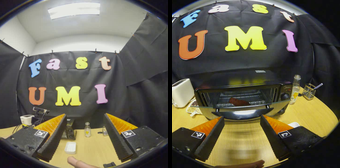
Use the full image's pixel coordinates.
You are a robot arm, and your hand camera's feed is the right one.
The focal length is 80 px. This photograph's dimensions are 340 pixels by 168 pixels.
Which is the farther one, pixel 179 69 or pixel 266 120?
pixel 179 69

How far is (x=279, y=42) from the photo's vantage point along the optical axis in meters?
0.568

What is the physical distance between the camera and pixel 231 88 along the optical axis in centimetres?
19.9

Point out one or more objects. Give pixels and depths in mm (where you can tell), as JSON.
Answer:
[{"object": "round light-wood counter", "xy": [314, 112]}, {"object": "white toaster", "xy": [180, 92], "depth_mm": 274}, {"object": "white rectangular tray", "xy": [294, 124], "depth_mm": 232}, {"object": "black electric oven", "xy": [244, 98]}, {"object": "yellow label", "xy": [295, 88], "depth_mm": 362}, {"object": "wire mesh holder", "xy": [309, 91]}]

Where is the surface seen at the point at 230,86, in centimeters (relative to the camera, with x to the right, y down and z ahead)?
(-7.2, 0.9, 20.2)

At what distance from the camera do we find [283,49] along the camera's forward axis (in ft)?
1.962

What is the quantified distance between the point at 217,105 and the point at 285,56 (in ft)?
2.297

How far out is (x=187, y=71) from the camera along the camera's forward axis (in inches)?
17.15

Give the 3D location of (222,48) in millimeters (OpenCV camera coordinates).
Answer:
(-251, -324, 478)

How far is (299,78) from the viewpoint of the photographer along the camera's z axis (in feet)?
1.133

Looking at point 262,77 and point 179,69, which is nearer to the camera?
point 262,77

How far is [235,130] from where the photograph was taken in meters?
0.242

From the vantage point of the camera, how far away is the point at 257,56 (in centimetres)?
56.9

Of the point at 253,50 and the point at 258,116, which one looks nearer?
the point at 258,116

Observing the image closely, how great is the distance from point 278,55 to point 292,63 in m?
0.185

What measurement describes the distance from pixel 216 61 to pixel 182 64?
0.351 meters

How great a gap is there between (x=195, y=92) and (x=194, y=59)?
47.8 centimetres

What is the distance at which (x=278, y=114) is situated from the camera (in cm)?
29.1
